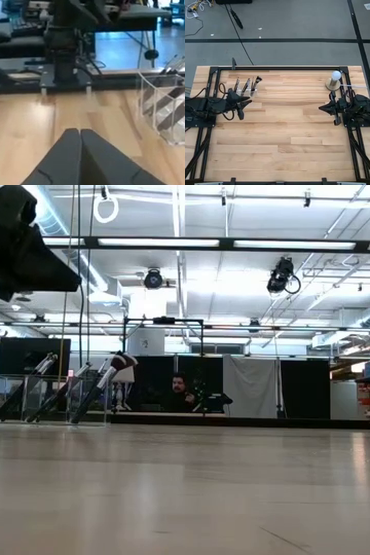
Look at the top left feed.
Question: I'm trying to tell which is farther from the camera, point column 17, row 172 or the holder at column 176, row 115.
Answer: The holder at column 176, row 115

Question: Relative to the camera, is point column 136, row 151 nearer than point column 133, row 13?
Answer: Yes

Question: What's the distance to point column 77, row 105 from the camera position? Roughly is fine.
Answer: About 68 centimeters

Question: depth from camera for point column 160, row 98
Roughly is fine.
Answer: About 59 centimeters

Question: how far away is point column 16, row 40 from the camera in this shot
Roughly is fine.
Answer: About 109 centimeters

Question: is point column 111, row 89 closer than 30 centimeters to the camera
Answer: No

